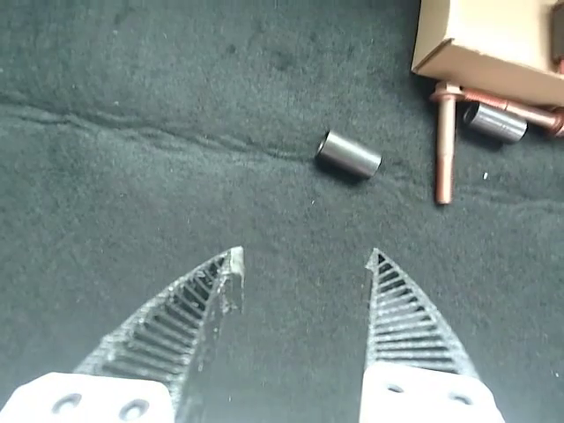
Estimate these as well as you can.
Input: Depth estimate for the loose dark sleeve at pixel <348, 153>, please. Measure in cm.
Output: 22.1
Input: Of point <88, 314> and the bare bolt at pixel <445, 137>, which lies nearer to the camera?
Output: point <88, 314>
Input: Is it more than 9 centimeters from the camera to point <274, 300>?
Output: Yes.
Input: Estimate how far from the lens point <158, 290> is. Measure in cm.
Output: 21.0
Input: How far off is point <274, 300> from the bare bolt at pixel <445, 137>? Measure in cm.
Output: 13.9
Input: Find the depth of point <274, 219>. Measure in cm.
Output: 22.4
